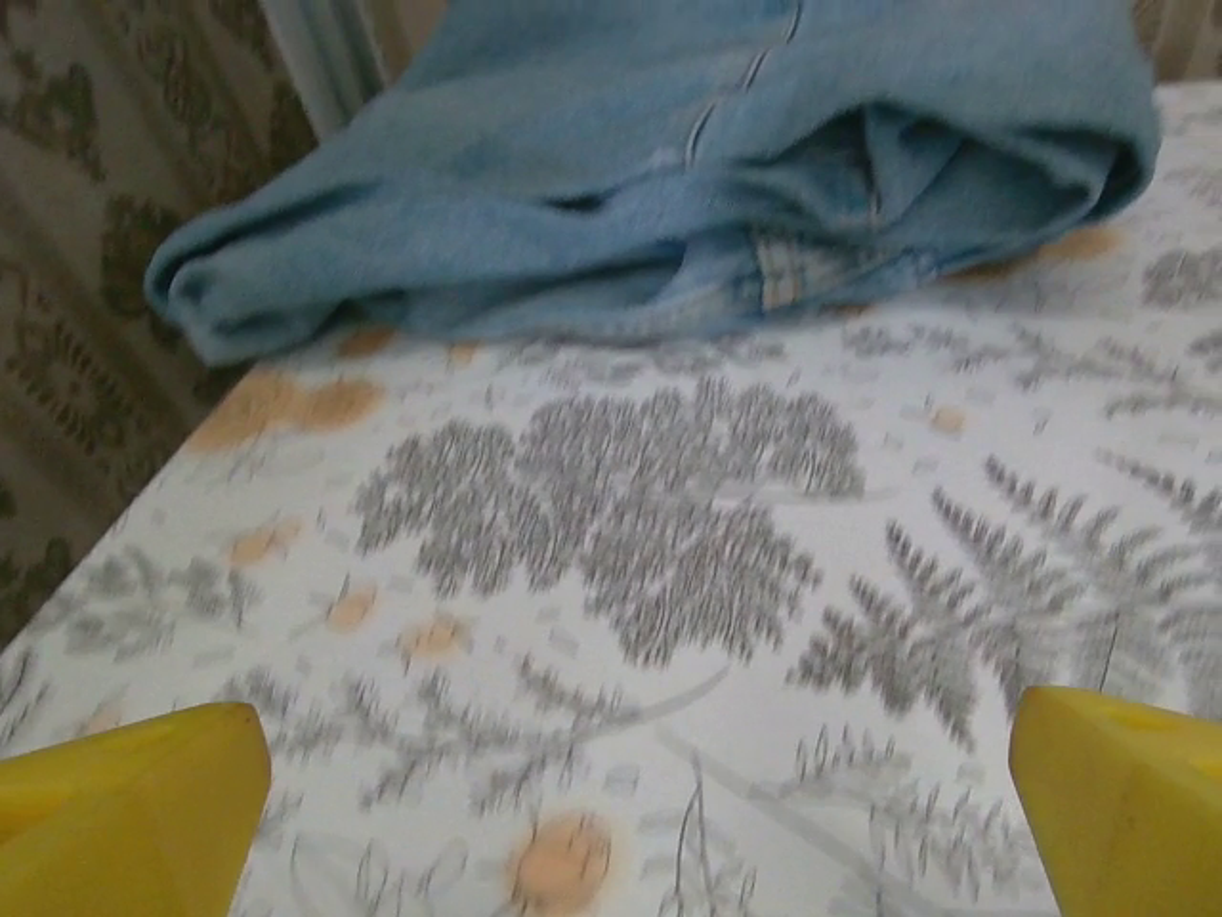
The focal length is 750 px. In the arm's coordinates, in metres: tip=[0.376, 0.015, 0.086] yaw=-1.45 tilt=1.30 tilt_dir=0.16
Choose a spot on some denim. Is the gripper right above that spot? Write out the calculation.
Denim: pixel (596, 170)
Going straight down, the gripper lands at: (683, 915)
Gap right in the image ≈ -0.010 m
Gap up in the image ≈ 0.210 m
Image right, in the arm's axes = (cos(yaw), sin(yaw)) = (cos(-1.45), sin(-1.45)) = (0.121, -0.993)
Image up, in the arm's axes = (-sin(yaw), cos(yaw)) = (0.993, 0.121)
Move = gap right * image right + gap up * image up = -0.010 * (0.121, -0.993) + 0.210 * (0.993, 0.121) = (0.207, 0.035) m
New position = tip + move = (0.376, 0.015) + (0.207, 0.035) = (0.583, 0.050) m
Length of the move = sqrt(0.207^2 + 0.035^2) = 0.210 m
Lined up (within 0.02 m)? 0.210 >= 0.02, so no
